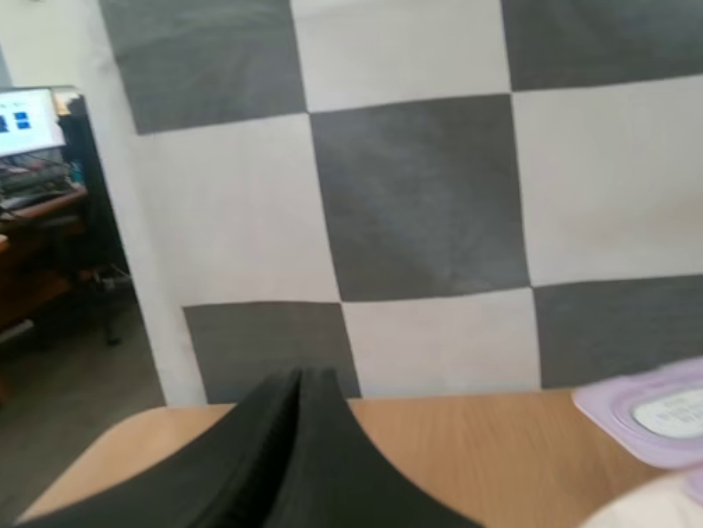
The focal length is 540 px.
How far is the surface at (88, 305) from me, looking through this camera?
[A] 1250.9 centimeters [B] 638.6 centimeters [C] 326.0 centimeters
C
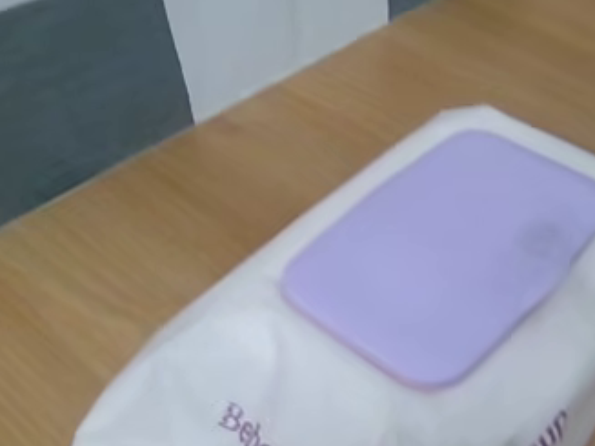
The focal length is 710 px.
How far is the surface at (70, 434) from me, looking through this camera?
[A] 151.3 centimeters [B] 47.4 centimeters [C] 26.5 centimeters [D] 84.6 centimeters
C
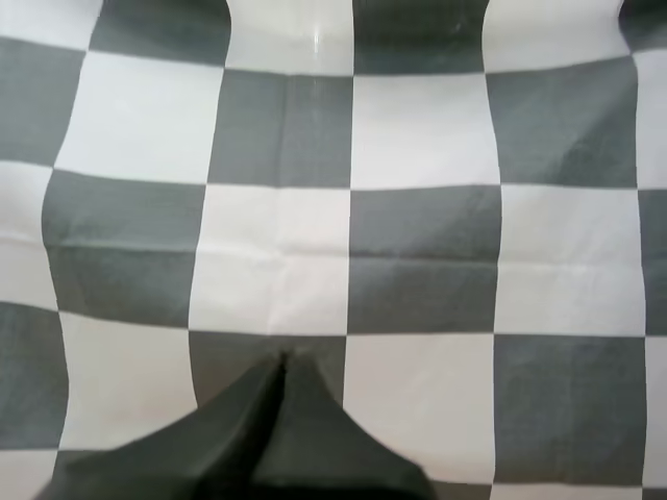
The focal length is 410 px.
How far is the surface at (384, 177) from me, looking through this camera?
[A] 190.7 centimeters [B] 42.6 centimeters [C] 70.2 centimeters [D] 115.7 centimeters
B
